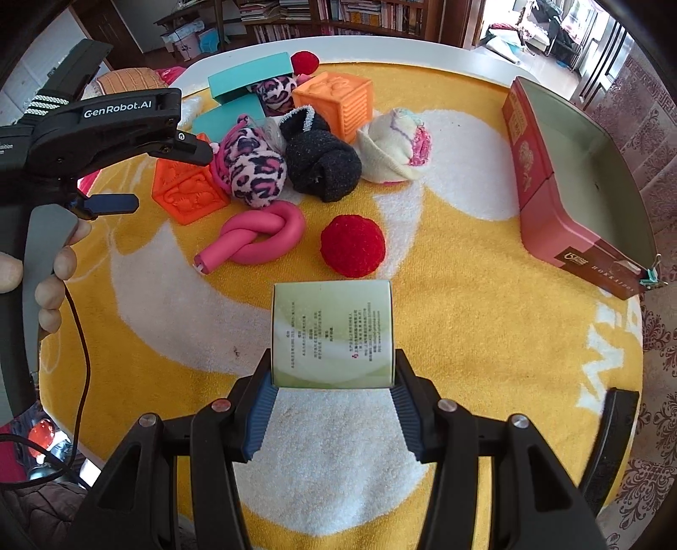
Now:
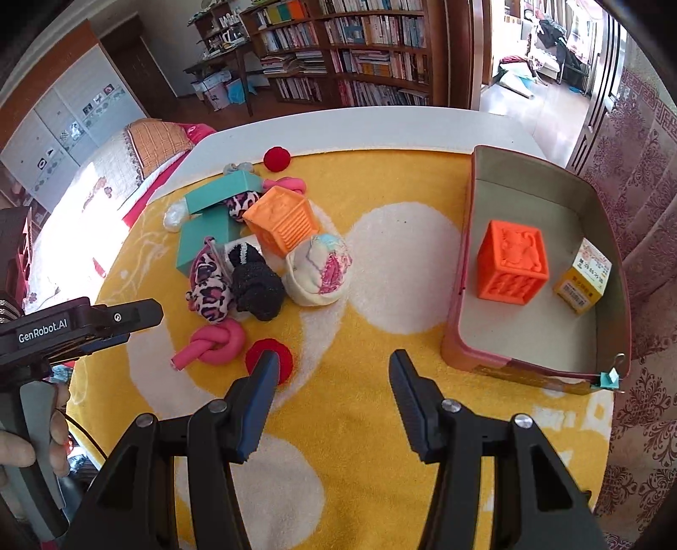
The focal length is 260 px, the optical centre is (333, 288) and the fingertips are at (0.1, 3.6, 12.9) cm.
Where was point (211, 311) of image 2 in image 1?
[265, 184]
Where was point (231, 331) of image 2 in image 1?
[285, 215]
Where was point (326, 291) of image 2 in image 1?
[415, 163]
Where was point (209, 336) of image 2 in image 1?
[253, 223]
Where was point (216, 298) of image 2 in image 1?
[274, 169]
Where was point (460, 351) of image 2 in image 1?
[561, 227]
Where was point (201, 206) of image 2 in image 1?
[230, 87]
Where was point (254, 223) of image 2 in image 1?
[313, 97]
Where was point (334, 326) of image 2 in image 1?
[417, 209]
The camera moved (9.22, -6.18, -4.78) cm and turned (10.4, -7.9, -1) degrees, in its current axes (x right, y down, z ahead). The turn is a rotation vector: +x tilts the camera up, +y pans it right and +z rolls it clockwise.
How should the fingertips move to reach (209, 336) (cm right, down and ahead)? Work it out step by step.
Match in image 1: (253, 223)
Lens distortion: too large to triangulate
Estimated depth ~ 23.5 cm
Right of the camera ~ -12.3 cm
Down from the camera ~ 4.7 cm
From the fingertips = (right, down, depth) - fingertips = (-12.3, 4.7, 23.5) - (0.1, 3.6, 12.9) = (-12.4, 1.1, 10.6) cm
If I closed now, would that point be between the fingertips? no
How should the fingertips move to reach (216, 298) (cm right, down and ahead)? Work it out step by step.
Match in image 1: (274, 169)
Lens distortion: small
Corrected for the turn = (274, 169) rotated by (-10.4, 7.9, 1) degrees = (315, 223)
Disparity in x = 315 - 216 = 99 px
Pixels from centre = 315 - 333 = -18 px
Depth = (focal length * move right - pixels from centre * move ahead) / disparity = (260 * 9.22 - (-18) * (-4.78)) / 99 = (2397.2 - 86.04) / 99 = 2311.16 / 99 = 23.3 cm
Right of the camera ~ -11.3 cm
Down from the camera ~ 1.0 cm
From the fingertips = (right, down, depth) - fingertips = (-11.3, 1.0, 23.3) - (0.1, 3.6, 12.9) = (-11.4, -2.6, 10.4) cm
If I closed now, would that point be between the fingertips? no
